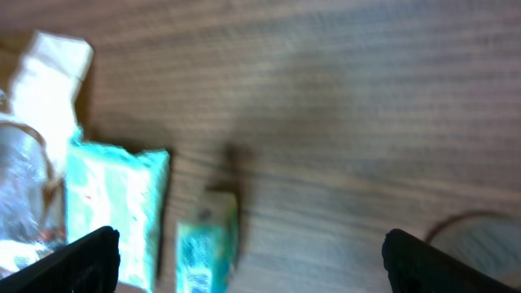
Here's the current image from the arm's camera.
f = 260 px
With x increasing toward the image's left edge, which of the small teal pack seen at x=207, y=243 or the flat teal packet seen at x=110, y=203 has the smaller x? -> the small teal pack
Suppose a caption reads 'the flat teal packet seen at x=110, y=203 appears on the right side of the green-lidded jar seen at x=480, y=236'. Is the caption correct? -> no
Suppose something hits the green-lidded jar seen at x=480, y=236 on the side next to the small teal pack seen at x=207, y=243. Does the green-lidded jar seen at x=480, y=236 move right or left in the image? -> right
